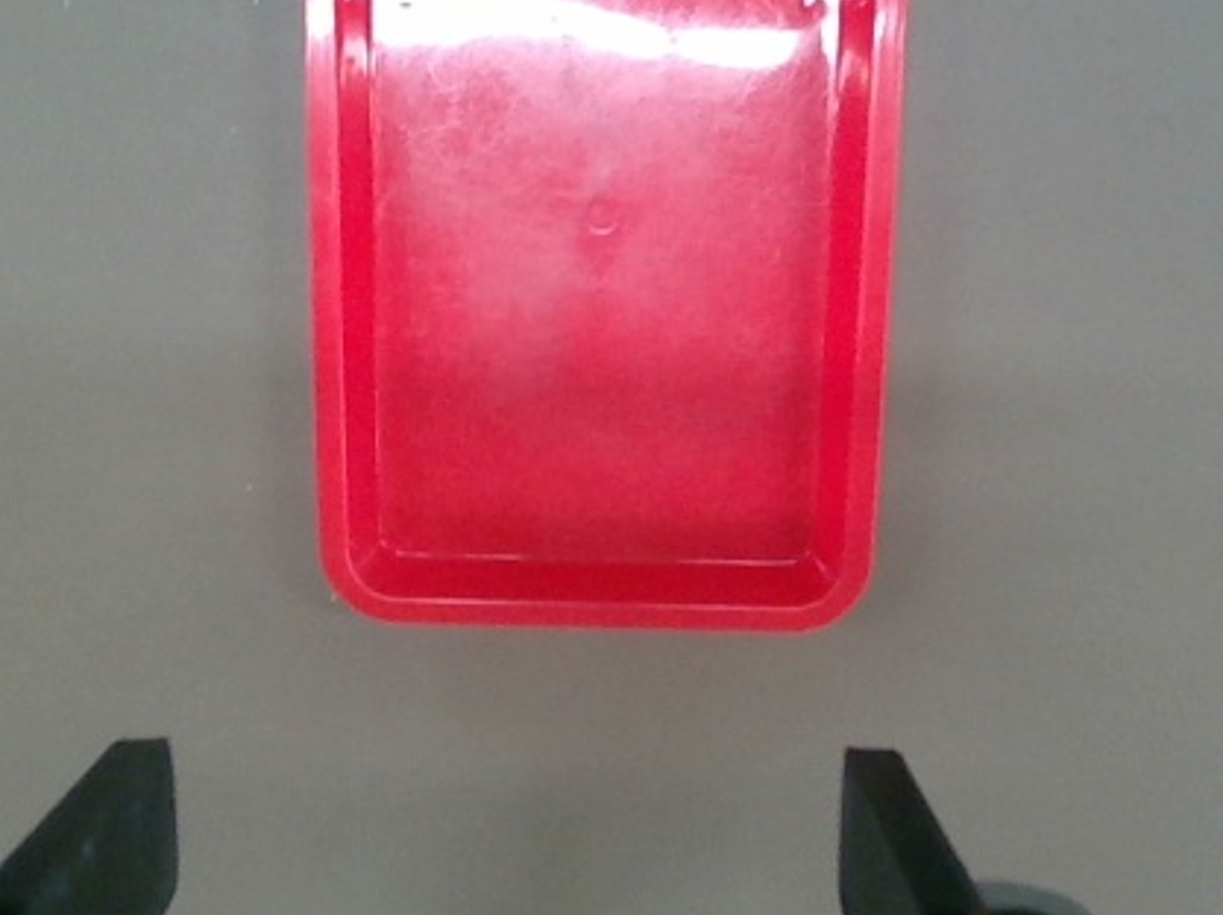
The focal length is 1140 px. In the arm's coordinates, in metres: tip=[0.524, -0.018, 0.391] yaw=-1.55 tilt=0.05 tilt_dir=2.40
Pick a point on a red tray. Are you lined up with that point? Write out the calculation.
Red tray: at (602, 127)
Spot straight below the gripper: (589, 361)
Offset right in the image ≈ 0.008 m
Offset up in the image ≈ 0.112 m
Image right, in the arm's axes = (cos(yaw), sin(yaw)) = (cos(-1.55), sin(-1.55)) = (0.021, -1.000)
Image up, in the arm's axes = (-sin(yaw), cos(yaw)) = (1.000, 0.021)
Move = offset right · image right + offset up · image up = 0.008 · (0.021, -1.000) + 0.112 · (1.000, 0.021) = (0.112, -0.006) m
Goal = tip + move = (0.524, -0.018) + (0.112, -0.006) = (0.636, -0.024) m
Distance to move = √(0.112² + (-0.006)²) = 0.112 m
Lined up (within 0.02 m)? 0.112 ≥ 0.02, so no
